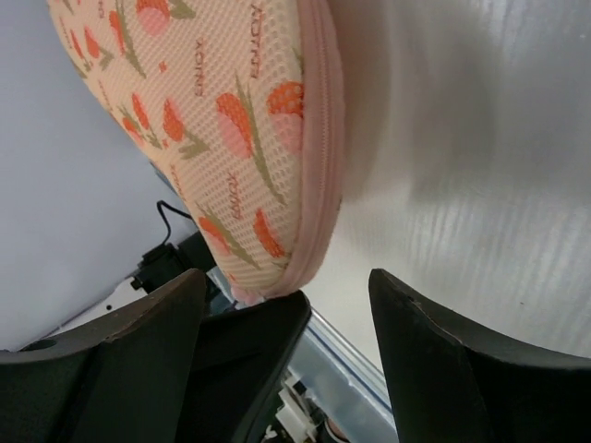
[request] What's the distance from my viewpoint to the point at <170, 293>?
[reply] 10.8 cm
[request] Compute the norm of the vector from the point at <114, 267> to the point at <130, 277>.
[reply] 39.9 cm
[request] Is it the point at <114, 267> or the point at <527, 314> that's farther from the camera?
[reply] the point at <114, 267>
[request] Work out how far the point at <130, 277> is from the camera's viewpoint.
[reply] 48.8 cm
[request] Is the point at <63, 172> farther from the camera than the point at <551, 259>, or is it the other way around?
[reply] the point at <63, 172>
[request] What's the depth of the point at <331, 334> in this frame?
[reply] 40.9 cm
